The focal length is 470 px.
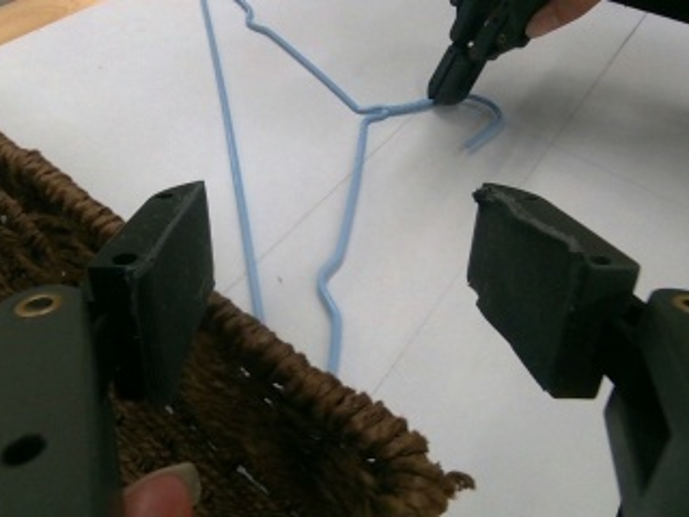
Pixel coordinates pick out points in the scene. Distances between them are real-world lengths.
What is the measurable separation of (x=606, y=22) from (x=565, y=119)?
0.17 m

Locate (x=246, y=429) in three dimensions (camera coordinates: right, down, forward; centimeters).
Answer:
(-2.9, 5.1, 13.8)

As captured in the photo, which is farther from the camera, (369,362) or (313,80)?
(313,80)

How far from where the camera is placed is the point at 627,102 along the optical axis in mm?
380

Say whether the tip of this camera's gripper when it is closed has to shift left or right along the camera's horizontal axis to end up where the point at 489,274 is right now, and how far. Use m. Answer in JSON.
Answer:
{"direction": "right", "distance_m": 0.036}

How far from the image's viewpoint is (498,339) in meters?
0.24

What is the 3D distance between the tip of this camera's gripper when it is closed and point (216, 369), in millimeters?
49

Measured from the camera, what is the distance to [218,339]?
109mm

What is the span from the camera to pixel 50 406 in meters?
0.05

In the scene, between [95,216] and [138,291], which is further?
[95,216]

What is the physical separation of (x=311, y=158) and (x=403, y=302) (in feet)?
0.39

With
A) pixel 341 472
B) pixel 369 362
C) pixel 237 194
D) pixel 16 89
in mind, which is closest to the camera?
pixel 341 472

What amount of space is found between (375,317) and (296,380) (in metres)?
0.15

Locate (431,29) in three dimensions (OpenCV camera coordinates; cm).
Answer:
(7.7, -20.5, 42.3)

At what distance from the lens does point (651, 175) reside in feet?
1.09

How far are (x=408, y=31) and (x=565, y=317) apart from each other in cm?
39.4

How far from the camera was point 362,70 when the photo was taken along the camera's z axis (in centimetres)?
37.4

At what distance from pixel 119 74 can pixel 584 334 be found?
0.37m

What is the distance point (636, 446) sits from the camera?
0.234 feet

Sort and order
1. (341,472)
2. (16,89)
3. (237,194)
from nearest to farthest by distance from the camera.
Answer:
(341,472), (237,194), (16,89)

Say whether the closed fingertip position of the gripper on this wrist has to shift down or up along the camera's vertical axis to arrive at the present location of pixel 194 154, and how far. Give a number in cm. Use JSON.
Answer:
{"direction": "up", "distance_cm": 6.4}

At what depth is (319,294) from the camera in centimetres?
24.9

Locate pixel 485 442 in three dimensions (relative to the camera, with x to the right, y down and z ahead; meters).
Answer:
(0.063, 0.083, 0.214)

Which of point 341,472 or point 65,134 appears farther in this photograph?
point 65,134

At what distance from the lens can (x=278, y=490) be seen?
179 mm

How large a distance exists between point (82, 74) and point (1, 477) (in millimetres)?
375

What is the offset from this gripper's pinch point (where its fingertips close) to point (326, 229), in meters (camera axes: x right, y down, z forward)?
(-0.008, -0.012, 0.167)
